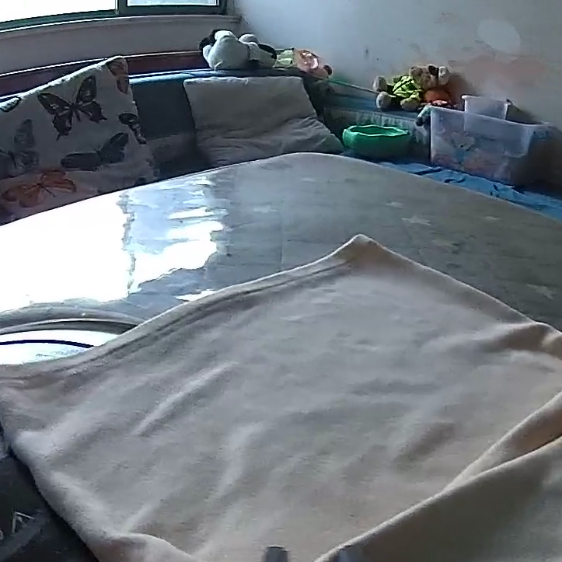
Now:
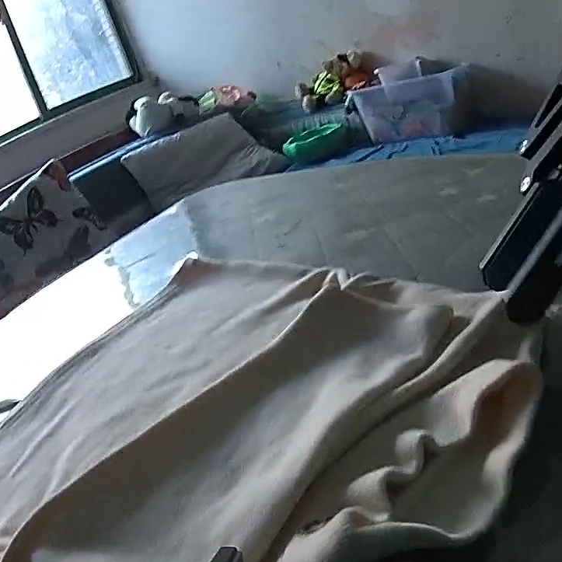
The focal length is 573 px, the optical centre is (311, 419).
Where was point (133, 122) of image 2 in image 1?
[206, 50]
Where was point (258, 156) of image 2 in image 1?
[316, 130]
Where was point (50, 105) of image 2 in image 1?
[130, 2]
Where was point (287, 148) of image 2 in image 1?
[347, 134]
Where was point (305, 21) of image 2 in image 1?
[412, 22]
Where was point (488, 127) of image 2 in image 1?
[547, 191]
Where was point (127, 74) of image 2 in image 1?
[214, 2]
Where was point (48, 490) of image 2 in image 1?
[229, 490]
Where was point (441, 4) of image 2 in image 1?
[551, 61]
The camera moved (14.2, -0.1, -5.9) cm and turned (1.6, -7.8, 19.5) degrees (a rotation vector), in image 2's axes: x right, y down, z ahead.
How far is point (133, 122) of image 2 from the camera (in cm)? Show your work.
In image 1: (206, 50)
Lens distortion: too large to triangulate
Depth ~ 223.3 cm
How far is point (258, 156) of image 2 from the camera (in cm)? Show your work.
In image 1: (316, 130)
Lens distortion: too large to triangulate
Depth ~ 220.9 cm
